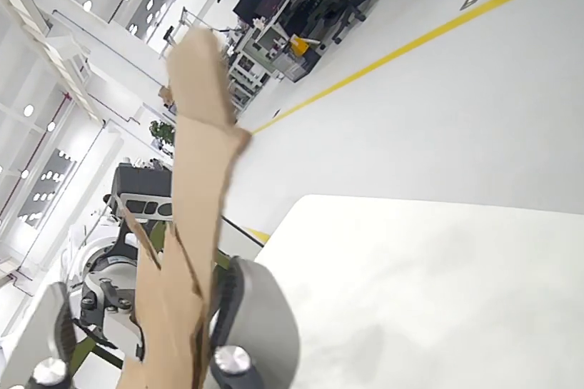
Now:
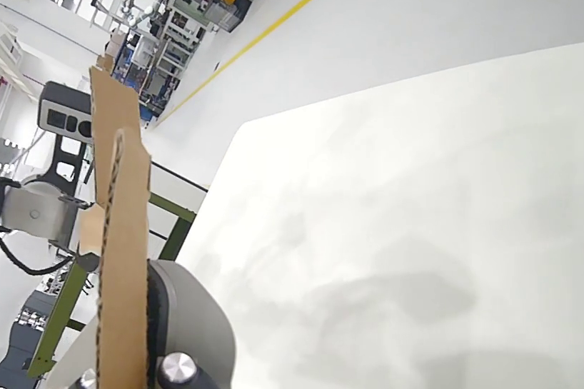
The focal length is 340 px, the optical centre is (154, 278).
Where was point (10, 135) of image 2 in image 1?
[65, 147]
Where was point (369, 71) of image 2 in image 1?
[434, 146]
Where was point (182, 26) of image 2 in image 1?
[247, 70]
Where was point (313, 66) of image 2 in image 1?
[376, 130]
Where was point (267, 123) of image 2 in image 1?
[332, 200]
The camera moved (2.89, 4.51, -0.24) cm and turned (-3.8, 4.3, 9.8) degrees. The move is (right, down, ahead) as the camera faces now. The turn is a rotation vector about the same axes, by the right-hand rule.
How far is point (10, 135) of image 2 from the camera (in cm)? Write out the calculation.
Same point in image 1: (65, 147)
Lens distortion: small
Corrected for the turn = (65, 147) rotated by (3.8, -4.3, -9.8) degrees = (10, 137)
Shift in y = 137 - 135 = 2 px, too small to triangulate
Depth ≈ 561.3 cm
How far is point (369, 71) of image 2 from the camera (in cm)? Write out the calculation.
Same point in image 1: (434, 146)
Lens distortion: too large to triangulate
Depth ≈ 109.8 cm
